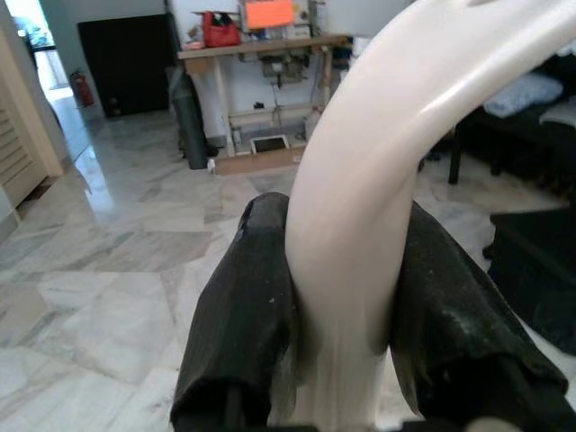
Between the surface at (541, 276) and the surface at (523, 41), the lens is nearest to the surface at (523, 41).
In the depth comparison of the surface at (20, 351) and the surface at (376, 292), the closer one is the surface at (376, 292).
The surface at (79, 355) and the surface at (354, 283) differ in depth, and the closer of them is the surface at (354, 283).
